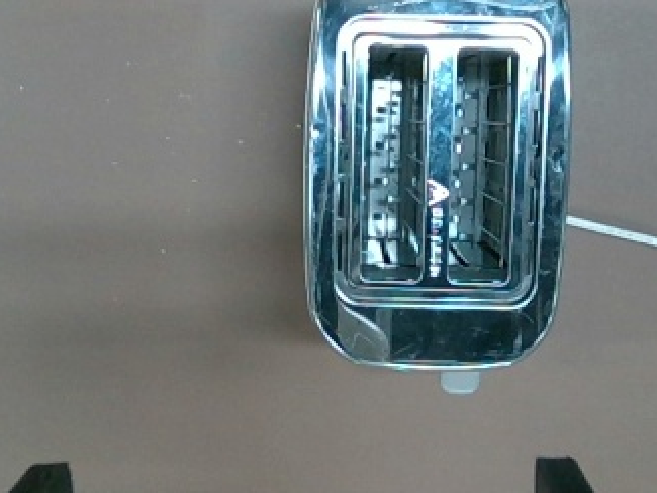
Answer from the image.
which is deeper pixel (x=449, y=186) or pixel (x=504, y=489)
pixel (x=504, y=489)

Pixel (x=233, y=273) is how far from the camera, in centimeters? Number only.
64.7

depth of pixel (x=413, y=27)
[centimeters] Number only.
43.6

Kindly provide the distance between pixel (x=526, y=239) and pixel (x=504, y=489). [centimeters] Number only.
29.4

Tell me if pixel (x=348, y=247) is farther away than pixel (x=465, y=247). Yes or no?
No.

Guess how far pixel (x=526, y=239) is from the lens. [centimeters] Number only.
47.0

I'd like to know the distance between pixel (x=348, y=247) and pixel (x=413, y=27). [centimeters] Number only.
13.4

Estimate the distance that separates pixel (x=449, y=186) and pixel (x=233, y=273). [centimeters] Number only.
23.3

